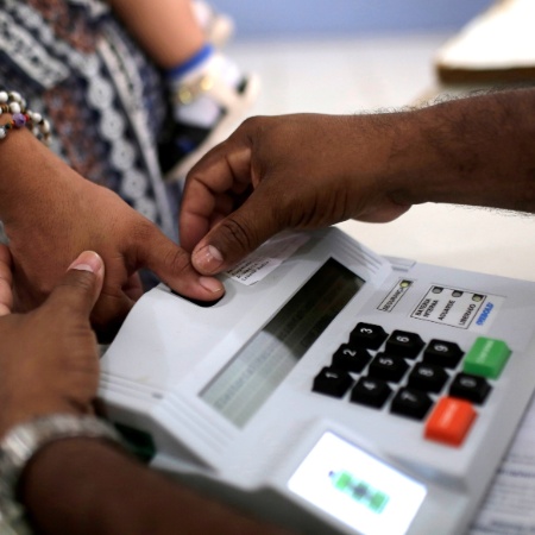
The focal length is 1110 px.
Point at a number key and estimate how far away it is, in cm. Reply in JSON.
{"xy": [442, 353], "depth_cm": 47.9}
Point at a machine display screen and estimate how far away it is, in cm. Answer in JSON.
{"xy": [281, 344], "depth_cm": 49.6}
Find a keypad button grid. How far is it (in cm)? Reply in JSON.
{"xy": [415, 377], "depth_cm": 46.8}
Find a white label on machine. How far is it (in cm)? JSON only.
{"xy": [458, 308], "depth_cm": 51.5}
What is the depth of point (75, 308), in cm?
48.7
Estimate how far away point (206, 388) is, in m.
0.462
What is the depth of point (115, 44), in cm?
75.6
